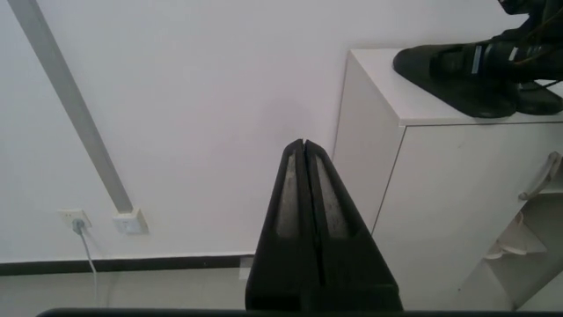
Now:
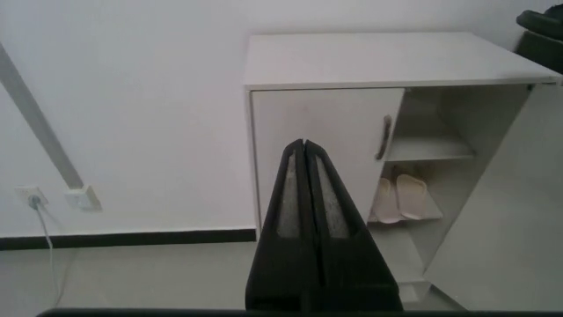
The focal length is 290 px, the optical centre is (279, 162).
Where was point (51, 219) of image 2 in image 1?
[94, 243]
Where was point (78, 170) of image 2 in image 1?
[130, 193]
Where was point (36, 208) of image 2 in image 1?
[80, 232]
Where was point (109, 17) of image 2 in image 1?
[188, 27]
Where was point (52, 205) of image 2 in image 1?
[97, 229]
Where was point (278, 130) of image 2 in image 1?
[422, 170]
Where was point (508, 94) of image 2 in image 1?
out of view
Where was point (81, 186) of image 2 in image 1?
[131, 210]
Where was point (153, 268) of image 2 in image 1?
[204, 294]
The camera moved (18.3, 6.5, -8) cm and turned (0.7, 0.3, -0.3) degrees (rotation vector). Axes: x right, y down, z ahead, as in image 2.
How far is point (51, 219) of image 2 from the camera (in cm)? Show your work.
In image 1: (94, 243)
Lens distortion: small
Without the rotation = (94, 243) rotated by (-0.7, -0.3, 0.3) degrees = (91, 246)
Parallax in x = 91 - 51 = 40 px
Pixels from centre = 91 - 279 = -188 px
Depth = (focal length * move right - pixels from centre * move ahead) / parallax = (290 * 18.3 - (-188) * (-8)) / 40 = (5307 - 1504) / 40 = 3803 / 40 = 95.1 cm
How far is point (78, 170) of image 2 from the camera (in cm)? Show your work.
In image 1: (130, 193)
Lens distortion: small
Without the rotation = (130, 193) rotated by (-0.7, -0.3, 0.3) degrees = (128, 196)
Parallax in x = 128 - 78 = 50 px
Pixels from centre = 128 - 279 = -151 px
Depth = (focal length * move right - pixels from centre * move ahead) / parallax = (290 * 18.3 - (-151) * (-8)) / 50 = (5307 - 1208) / 50 = 4099 / 50 = 82.0 cm
